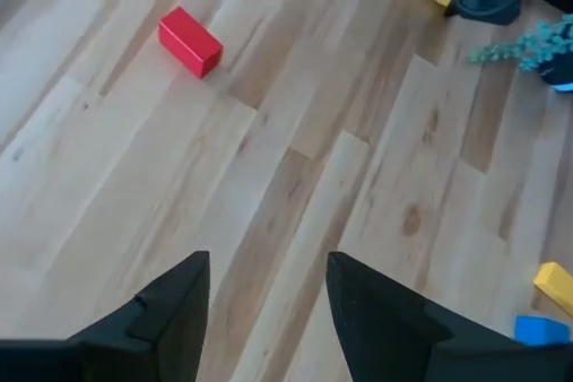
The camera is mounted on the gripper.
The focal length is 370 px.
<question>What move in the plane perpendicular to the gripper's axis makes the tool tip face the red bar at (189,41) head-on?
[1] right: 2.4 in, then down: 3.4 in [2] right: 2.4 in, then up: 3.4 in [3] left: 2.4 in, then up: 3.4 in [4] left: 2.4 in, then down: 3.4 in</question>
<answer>3</answer>
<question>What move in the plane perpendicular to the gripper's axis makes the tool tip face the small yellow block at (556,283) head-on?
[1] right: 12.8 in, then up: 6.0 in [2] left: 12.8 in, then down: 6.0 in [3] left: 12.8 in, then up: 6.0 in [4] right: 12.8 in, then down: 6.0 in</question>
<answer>4</answer>
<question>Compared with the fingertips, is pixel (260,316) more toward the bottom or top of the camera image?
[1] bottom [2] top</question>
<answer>1</answer>
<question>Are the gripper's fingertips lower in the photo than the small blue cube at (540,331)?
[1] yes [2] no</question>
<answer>2</answer>
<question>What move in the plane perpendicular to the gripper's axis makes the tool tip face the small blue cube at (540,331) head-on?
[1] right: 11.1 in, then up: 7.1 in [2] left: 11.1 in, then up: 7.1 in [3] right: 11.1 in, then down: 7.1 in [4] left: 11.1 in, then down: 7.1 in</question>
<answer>3</answer>
